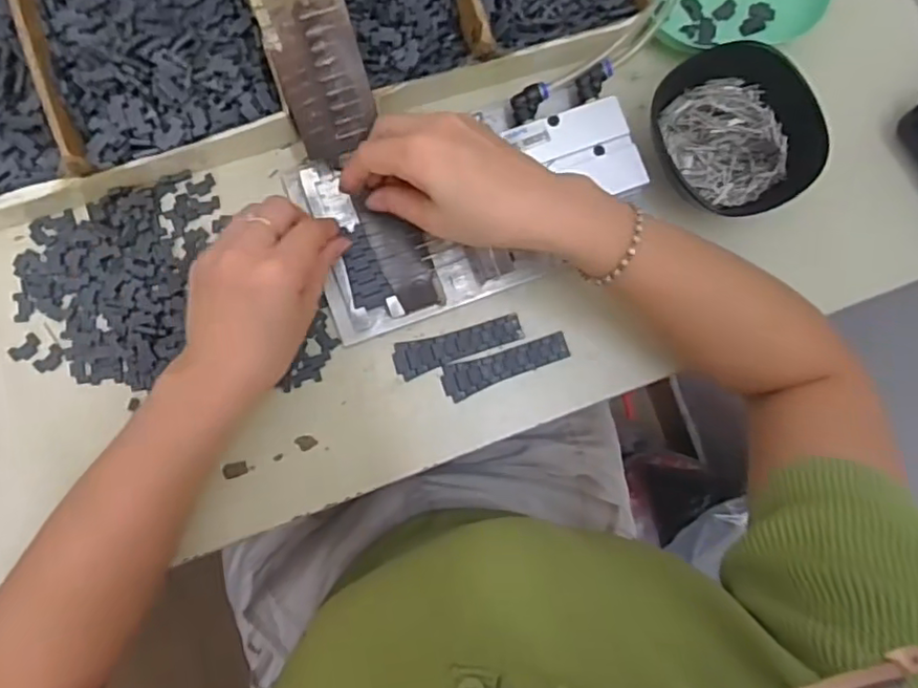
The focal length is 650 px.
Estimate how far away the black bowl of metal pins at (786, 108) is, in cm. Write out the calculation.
Edge pixels: (650, 128), (827, 128)
Physical size: about 11.6 cm
Size in pixels = 827 - 650 = 177 px
Depth = focal length * physical size / size in pixels = 650 * 11.6 / 177 = 42.6 cm
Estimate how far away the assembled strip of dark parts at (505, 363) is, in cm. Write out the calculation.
Edge pixels: (442, 387), (566, 342)
Physical size: about 8.6 cm
Size in pixels = sqrt((566 - 442)^2 + (387 - 342)^2) = 132 px
Depth = focal length * physical size / size in pixels = 650 * 8.6 / 132 = 42.3 cm
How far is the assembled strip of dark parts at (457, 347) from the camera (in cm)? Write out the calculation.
Edge pixels: (394, 364), (520, 325)
Physical size: about 8.7 cm
Size in pixels = sqrt((520 - 394)^2 + (364 - 325)^2) = 132 px
Depth = focal length * physical size / size in pixels = 650 * 8.7 / 132 = 42.8 cm
